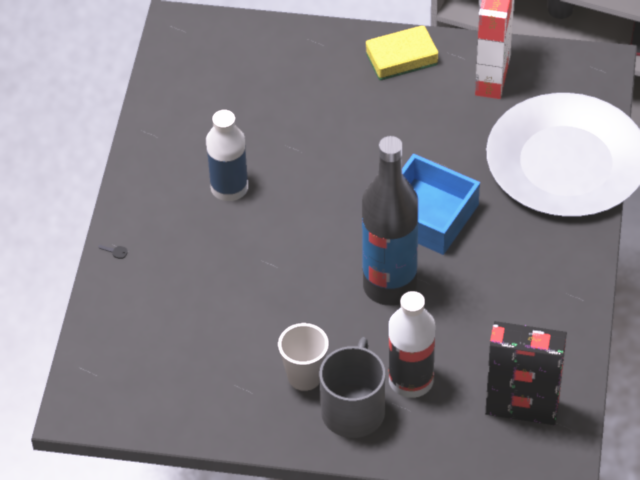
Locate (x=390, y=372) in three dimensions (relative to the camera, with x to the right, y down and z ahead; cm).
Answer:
(9.5, 17.9, 301.6)

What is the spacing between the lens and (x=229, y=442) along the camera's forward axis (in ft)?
9.812

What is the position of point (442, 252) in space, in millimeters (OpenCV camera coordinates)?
(174, 18, 3174)

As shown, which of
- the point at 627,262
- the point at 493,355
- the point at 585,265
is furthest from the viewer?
the point at 627,262

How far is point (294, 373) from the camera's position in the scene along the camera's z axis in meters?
3.002

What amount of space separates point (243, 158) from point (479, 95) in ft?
1.310

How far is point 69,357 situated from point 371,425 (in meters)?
0.435

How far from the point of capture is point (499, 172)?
3247mm

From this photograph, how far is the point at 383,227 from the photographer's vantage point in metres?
2.989

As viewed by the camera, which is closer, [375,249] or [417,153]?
[375,249]

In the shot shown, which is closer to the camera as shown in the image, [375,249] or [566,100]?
[375,249]

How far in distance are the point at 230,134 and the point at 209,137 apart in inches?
1.40

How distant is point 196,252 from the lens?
3.190 metres

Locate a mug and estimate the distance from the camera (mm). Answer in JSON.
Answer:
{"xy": [352, 391], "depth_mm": 3032}

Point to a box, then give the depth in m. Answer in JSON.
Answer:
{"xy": [493, 47], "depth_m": 3.273}

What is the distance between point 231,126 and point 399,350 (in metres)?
0.428

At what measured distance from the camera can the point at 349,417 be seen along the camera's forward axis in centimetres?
295.2

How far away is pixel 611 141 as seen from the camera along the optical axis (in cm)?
329.3

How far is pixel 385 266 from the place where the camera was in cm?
305.5
